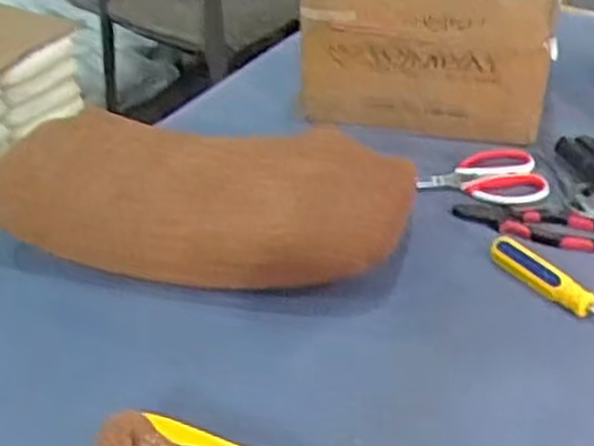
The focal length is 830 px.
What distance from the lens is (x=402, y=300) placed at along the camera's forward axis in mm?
789

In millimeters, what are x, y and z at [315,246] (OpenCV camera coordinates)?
(17, 22, 784)

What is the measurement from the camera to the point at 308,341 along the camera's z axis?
759mm

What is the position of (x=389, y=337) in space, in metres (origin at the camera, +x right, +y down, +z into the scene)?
(0.085, 0.105, 0.765)

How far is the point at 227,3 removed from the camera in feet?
7.554

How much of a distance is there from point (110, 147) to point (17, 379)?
29.0 centimetres

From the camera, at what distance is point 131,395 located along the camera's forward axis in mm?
723

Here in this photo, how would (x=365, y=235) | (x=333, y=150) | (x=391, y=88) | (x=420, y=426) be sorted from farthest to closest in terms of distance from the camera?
1. (x=391, y=88)
2. (x=333, y=150)
3. (x=365, y=235)
4. (x=420, y=426)

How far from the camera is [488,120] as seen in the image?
3.390ft

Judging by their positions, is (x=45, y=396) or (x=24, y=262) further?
(x=24, y=262)

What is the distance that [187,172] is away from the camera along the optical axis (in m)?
0.884

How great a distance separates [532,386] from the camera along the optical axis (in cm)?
73.0

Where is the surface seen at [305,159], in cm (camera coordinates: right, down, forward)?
(0.9, -6.7, 87.3)

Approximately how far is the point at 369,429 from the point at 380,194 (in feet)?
0.849

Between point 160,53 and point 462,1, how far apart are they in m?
2.096

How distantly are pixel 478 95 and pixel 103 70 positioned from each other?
6.820 feet

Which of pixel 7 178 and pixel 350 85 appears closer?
pixel 7 178

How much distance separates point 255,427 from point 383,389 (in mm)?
121

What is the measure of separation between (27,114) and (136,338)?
1196 mm

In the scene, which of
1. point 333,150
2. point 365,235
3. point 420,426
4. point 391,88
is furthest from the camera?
point 391,88

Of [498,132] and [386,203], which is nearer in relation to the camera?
[386,203]

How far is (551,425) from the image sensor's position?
27.55 inches

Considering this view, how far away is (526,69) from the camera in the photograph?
97.5cm
